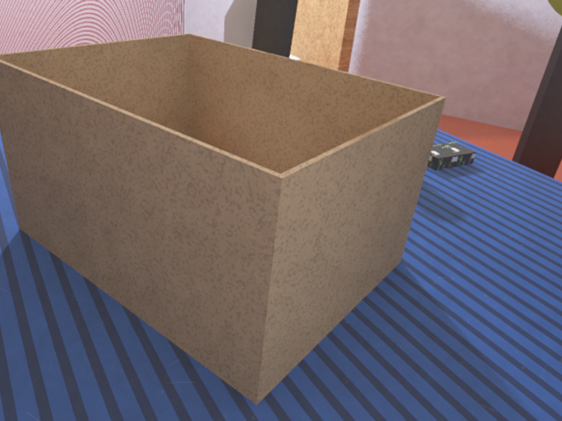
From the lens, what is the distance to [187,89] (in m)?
0.75

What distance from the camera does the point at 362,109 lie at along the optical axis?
583mm

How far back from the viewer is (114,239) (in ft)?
1.53

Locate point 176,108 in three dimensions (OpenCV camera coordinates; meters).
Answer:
(-0.165, -0.162, 0.745)

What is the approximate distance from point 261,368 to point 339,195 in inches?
6.18

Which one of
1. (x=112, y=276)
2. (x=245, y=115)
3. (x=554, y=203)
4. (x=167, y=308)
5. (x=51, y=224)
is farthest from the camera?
(x=554, y=203)

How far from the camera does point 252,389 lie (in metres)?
0.41

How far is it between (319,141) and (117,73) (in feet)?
0.94

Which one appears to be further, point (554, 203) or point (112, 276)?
point (554, 203)

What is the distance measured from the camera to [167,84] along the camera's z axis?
28.05 inches

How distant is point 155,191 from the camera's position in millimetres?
395

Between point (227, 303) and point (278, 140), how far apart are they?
1.121ft

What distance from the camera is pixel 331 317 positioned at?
0.49m

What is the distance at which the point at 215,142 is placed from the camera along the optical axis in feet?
2.48

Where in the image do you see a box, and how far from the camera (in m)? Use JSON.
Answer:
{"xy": [450, 155], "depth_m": 0.914}

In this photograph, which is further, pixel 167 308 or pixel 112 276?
pixel 112 276

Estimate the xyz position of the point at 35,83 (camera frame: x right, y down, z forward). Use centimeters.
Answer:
(-23.9, -12.3, 45.4)

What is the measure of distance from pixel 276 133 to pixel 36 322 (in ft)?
1.27
